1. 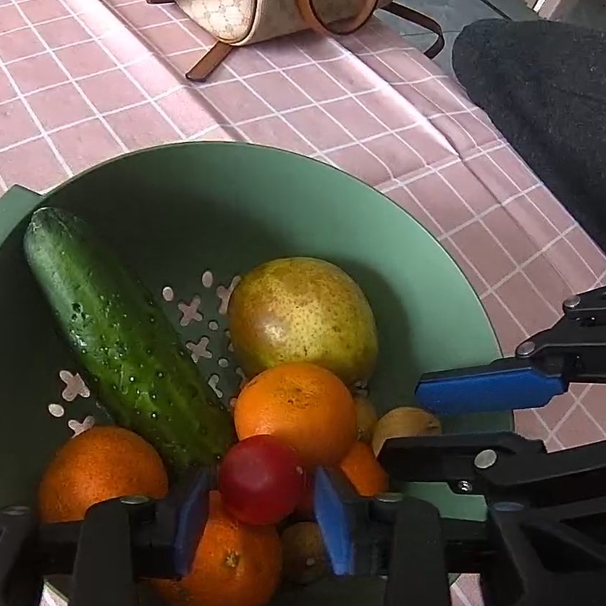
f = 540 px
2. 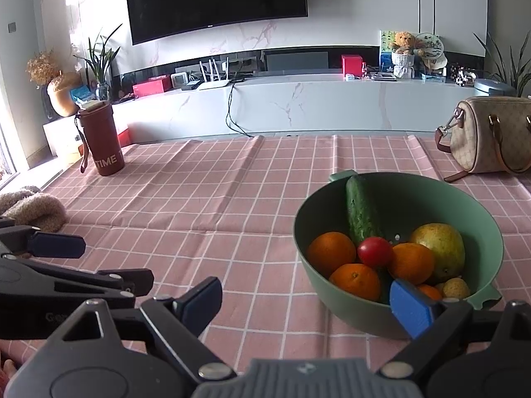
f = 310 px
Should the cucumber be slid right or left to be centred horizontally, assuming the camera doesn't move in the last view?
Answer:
Left.
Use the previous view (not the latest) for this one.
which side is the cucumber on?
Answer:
Left.
